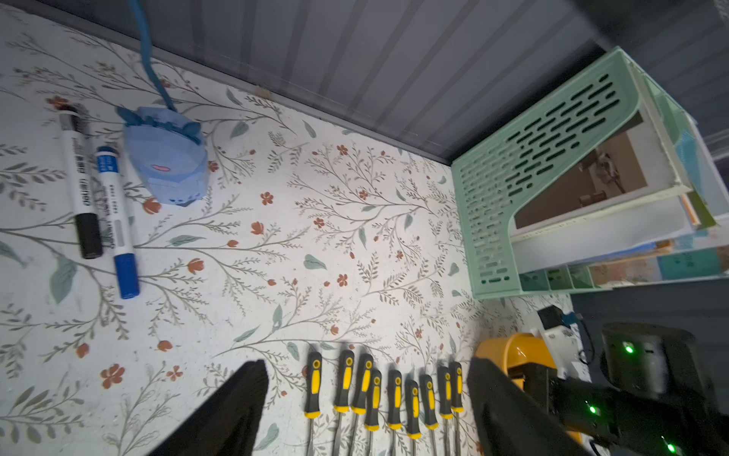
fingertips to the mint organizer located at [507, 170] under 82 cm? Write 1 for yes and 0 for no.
1
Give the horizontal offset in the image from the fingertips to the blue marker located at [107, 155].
24.7 cm to the left
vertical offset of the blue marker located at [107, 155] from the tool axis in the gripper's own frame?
3.5 cm up
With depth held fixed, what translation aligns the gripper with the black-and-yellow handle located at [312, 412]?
5.5 cm to the left and 20.3 cm down
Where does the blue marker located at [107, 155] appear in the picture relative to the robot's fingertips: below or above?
above
